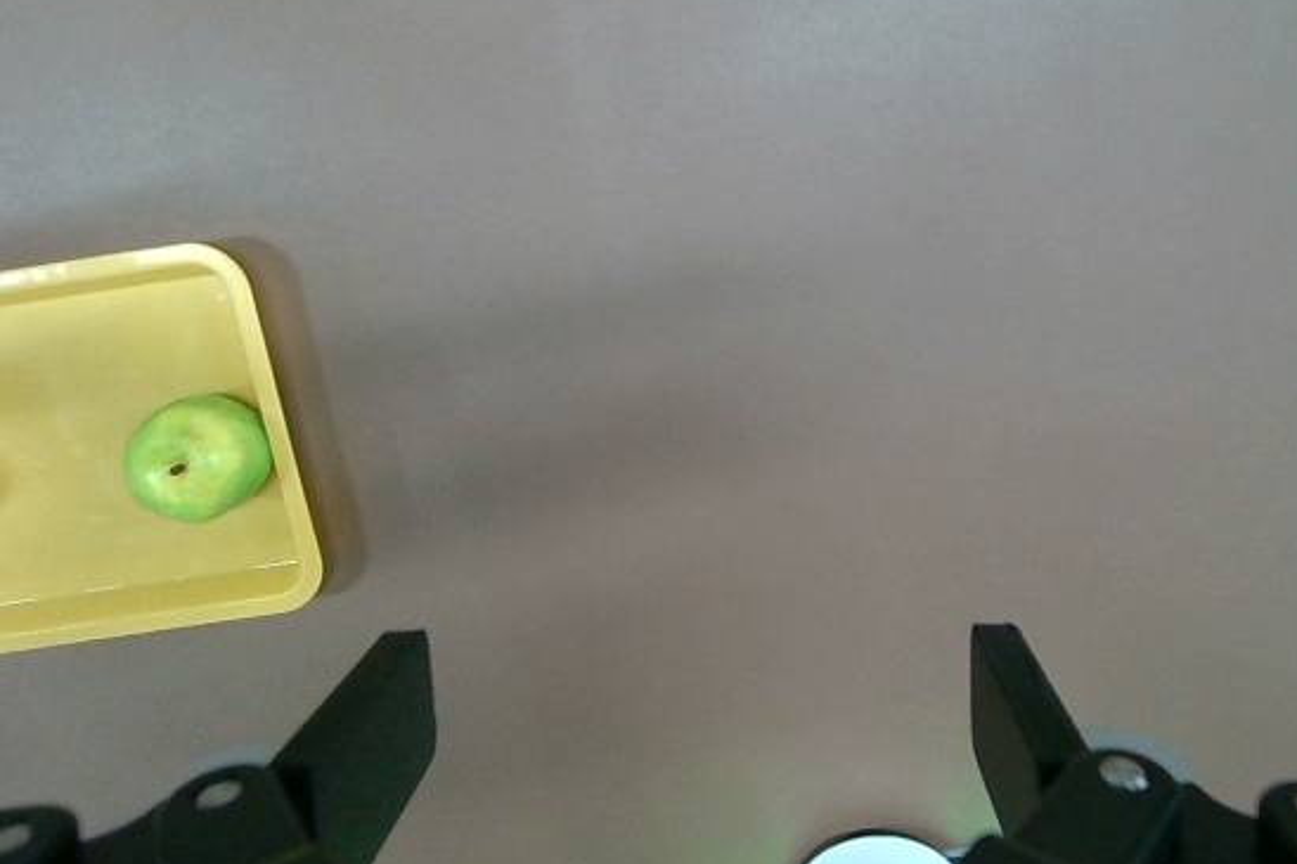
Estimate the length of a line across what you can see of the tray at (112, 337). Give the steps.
Actual size ≈ 26.3 cm
Edges: (110, 256), (164, 629)
Apparent size = √((164 − 110)² + (629 − 256)²) = 377 px
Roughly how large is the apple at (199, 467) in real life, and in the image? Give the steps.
Actual size ≈ 7.7 cm
Edges: (178, 403), (216, 517)
Apparent size = √((216 − 178)² + (517 − 403)²) = 120 px
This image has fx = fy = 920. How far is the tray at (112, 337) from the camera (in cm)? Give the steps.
Depth = focal length × actual size / apparent size = 920 × 26.3 / 377 = 64.2 cm
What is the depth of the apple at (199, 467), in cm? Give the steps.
Depth = focal length × actual size / apparent size = 920 × 7.7 / 120 = 59.0 cm
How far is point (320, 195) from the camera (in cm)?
60.9
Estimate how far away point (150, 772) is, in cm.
69.8
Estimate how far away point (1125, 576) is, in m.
0.66
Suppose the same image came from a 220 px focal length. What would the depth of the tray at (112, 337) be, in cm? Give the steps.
Depth = focal length × actual size / apparent size = 220 × 26.3 / 377 = 15.3 cm
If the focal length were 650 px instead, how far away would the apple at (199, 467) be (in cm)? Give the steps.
Depth = focal length × actual size / apparent size = 650 × 7.7 / 120 = 41.7 cm
